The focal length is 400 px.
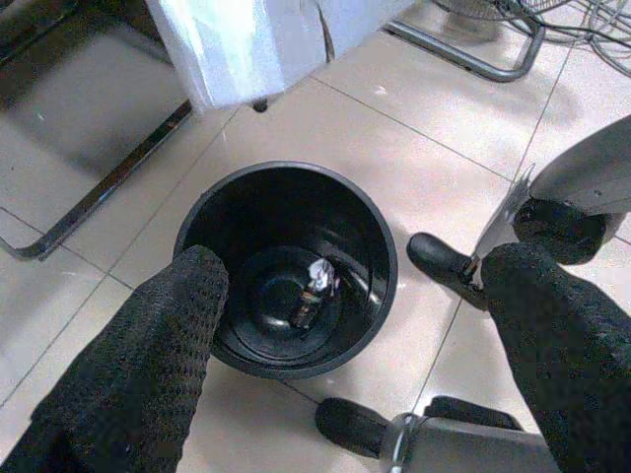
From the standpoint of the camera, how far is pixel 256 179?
522 mm

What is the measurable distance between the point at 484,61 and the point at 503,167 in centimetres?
25.8

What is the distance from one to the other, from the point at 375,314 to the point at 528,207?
214mm

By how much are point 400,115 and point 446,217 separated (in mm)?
250

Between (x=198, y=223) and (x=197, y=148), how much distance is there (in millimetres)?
360

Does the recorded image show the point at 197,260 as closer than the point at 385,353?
Yes

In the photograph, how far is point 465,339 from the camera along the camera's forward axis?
71.7 cm

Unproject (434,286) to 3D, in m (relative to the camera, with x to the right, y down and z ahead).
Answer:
(0.207, 0.090, 0.742)

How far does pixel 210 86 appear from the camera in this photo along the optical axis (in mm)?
248

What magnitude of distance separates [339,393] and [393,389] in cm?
9.3

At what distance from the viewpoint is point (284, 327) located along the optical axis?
687 millimetres

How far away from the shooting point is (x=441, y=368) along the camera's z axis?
0.695m

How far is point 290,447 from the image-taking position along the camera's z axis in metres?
0.630

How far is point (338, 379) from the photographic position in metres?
0.671

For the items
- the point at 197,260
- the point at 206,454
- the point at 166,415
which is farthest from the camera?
the point at 206,454

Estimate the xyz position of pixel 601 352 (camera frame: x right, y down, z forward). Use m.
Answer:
(0.044, 0.018, 0.062)

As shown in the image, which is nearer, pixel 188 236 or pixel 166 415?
pixel 166 415

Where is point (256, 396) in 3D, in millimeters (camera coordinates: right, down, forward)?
(-107, 260, 650)

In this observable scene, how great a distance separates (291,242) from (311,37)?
45.8cm

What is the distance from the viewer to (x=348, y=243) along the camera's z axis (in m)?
0.602

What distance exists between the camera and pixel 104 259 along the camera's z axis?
70.6 cm

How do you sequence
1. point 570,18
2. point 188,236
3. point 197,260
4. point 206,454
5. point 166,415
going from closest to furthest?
point 166,415 < point 197,260 < point 188,236 < point 206,454 < point 570,18

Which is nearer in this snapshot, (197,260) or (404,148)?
(197,260)
